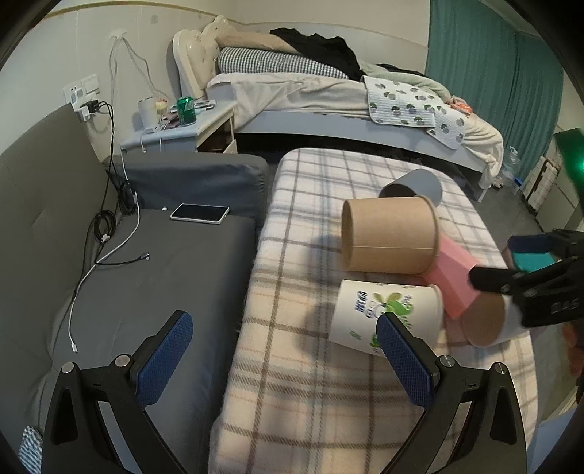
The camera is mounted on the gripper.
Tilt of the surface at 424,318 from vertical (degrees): 67°
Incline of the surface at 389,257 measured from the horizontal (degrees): 76°
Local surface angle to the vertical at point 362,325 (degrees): 45°
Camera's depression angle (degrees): 46°
